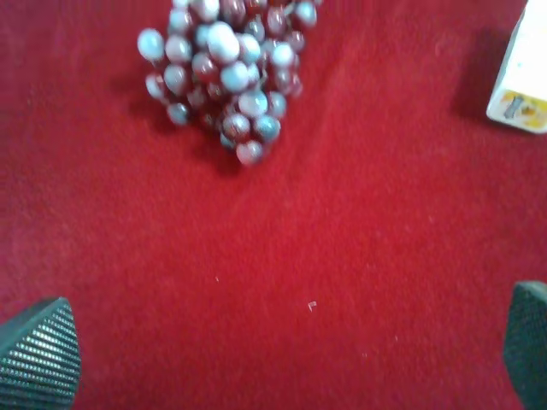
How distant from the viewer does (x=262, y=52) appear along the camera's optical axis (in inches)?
14.58

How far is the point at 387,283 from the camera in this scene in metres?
0.342

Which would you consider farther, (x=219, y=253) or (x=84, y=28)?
(x=84, y=28)

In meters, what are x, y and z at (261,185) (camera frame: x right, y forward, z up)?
(-0.011, 0.369, 0.015)

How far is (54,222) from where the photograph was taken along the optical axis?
14.42 inches

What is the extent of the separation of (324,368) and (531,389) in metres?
0.225

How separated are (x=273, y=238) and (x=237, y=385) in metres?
0.097

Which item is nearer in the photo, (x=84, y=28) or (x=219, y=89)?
(x=219, y=89)

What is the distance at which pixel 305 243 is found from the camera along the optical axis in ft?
1.159

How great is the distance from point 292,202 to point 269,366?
0.111m

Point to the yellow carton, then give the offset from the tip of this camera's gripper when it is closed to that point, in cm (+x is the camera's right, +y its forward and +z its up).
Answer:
(522, 77), offset (15.7, 22.3, 11.2)

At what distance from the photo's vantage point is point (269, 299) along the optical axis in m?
0.341

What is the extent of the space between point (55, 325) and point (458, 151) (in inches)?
12.73

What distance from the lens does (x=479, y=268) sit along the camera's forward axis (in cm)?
34.3

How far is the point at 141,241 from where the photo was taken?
14.12 inches

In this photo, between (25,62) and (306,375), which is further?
(25,62)

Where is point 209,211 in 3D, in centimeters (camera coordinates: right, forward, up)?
(-4.6, 36.4, -0.4)

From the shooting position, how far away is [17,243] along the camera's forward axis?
0.362m
